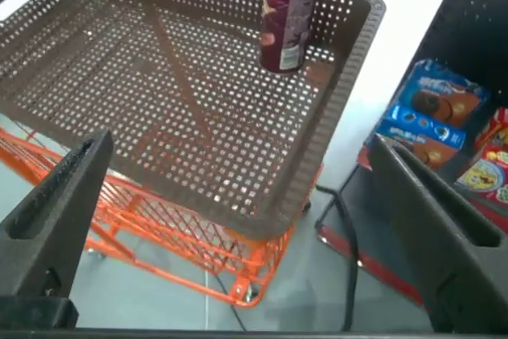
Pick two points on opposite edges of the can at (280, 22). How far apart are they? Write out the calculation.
True span ≈ 5.6 cm
Endpoints: (263, 21), (309, 26)
Span in pixels = √((309 − 263)² + (26 − 21)²) = 46 px
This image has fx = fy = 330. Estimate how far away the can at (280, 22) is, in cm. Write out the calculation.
Distance from the camera = focal length × true span ÷ span in pixels = 330 × 5.6 ÷ 46 = 40.2 cm
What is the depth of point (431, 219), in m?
0.091
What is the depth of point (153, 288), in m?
1.117
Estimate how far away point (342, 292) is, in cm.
107.8
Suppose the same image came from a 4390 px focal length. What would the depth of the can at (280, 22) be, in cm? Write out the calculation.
Distance from the camera = focal length × true span ÷ span in pixels = 4390 × 5.6 ÷ 46 = 534.4 cm
